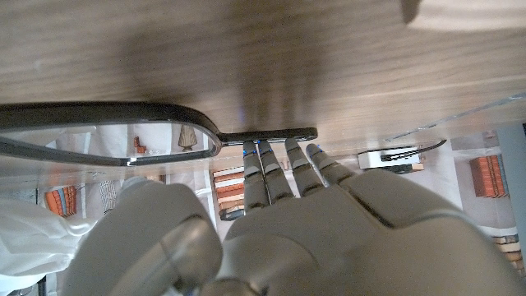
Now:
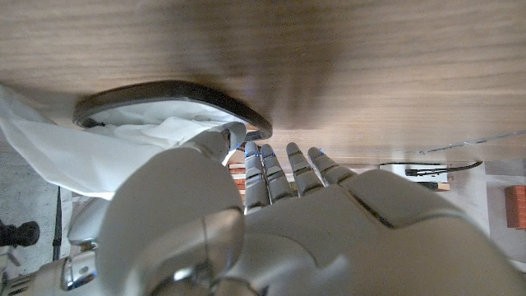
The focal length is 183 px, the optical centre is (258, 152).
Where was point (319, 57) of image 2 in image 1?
[236, 84]
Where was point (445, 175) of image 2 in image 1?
[417, 156]
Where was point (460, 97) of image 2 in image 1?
[384, 97]
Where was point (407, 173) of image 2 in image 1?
[382, 159]
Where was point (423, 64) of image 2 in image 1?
[332, 78]
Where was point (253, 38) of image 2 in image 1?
[165, 76]
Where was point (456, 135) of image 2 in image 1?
[406, 123]
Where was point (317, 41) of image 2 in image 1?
[226, 73]
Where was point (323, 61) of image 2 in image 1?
[242, 86]
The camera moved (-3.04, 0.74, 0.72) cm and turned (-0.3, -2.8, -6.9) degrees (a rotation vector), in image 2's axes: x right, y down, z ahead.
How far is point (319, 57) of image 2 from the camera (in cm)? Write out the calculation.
Match in image 1: (236, 84)
Lens distortion: small, but non-square pixels can throw off triangulation
Depth: about 8.4 cm
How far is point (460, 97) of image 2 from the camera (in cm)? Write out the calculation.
Match in image 1: (384, 97)
Lens distortion: small
Corrected for the turn = (384, 97) rotated by (0.3, 2.8, 6.9) degrees = (404, 111)
Disparity in x = 404 - 460 = -56 px
Pixels from centre = 404 - 258 = 146 px
Depth = (focal length * move right - pixels from centre * move ahead) / disparity = (183 * (-3.04) - 146 * 0.72) / (-56) = (-556.32 - 105.12) / (-56) = -661.44 / (-56) = 11.8 cm
